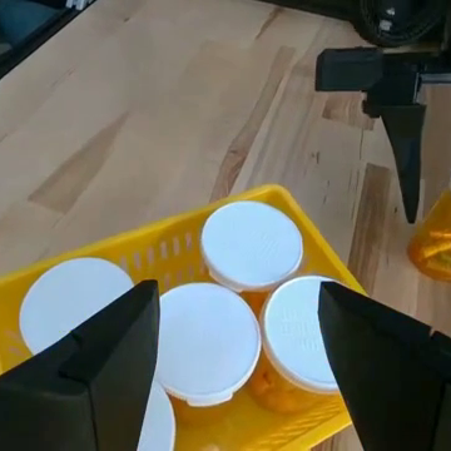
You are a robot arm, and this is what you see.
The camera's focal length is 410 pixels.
Pushing the basket near 4,301 leftward: does that bring it nearer the image centre?
No
If this photo were flipped left to right, which half would the part of the basket near 4,301 appear in, right or left?
Right
